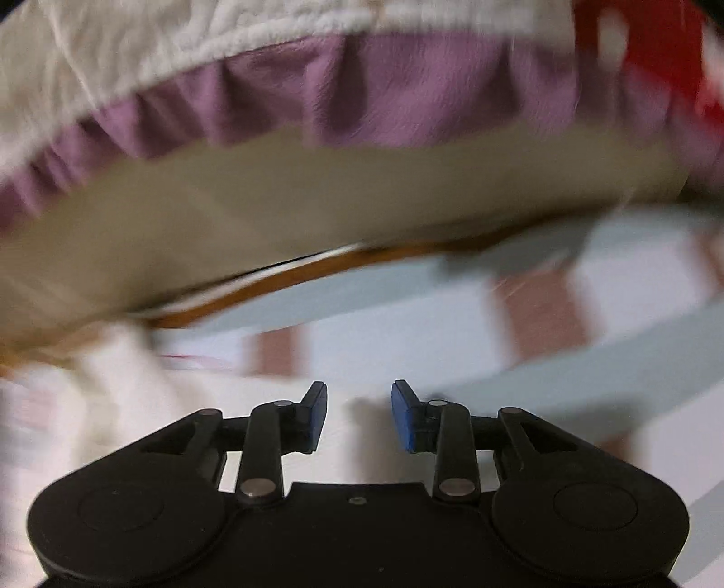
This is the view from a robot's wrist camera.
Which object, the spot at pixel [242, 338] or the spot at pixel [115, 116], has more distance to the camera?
spot at pixel [242, 338]
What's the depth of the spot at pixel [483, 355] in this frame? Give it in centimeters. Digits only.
20
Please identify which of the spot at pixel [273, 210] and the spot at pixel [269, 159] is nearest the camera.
spot at pixel [269, 159]
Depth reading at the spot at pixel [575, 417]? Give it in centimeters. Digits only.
17
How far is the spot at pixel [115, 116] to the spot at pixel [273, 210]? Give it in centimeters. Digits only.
14
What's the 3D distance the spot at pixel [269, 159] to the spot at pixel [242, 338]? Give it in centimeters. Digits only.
14
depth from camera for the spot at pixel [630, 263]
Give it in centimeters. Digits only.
20
